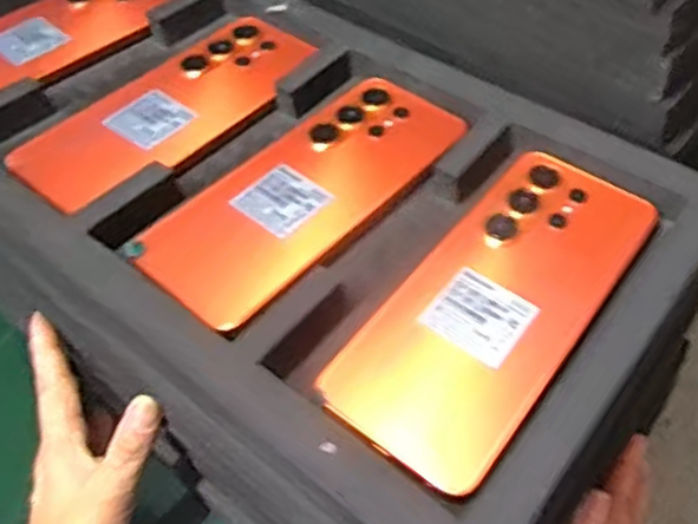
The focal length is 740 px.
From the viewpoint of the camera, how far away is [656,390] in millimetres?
396

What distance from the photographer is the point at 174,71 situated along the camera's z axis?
457mm

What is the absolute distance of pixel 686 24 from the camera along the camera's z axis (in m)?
0.354

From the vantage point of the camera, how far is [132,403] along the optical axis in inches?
15.85

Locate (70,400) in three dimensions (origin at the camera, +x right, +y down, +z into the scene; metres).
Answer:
(-0.145, 0.070, 0.453)

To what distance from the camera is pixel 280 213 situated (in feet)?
1.244

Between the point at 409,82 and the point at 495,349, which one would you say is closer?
the point at 495,349

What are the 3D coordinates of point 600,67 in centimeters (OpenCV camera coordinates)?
(14.1, -10.9, 38.7)

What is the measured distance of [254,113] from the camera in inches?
17.03

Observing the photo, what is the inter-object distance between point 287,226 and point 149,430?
0.123m

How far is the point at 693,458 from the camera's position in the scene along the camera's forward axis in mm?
1167

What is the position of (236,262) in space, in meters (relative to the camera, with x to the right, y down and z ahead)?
(-0.050, -0.003, 0.369)

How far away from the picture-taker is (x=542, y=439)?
0.918 ft

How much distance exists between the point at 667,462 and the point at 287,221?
3.343 ft

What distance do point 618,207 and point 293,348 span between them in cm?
16.6

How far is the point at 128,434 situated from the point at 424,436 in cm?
17.0

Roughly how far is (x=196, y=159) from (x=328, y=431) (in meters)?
0.191

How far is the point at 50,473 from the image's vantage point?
43.9 cm

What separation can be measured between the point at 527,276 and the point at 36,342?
0.280 metres

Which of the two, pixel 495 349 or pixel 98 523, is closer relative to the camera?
pixel 495 349
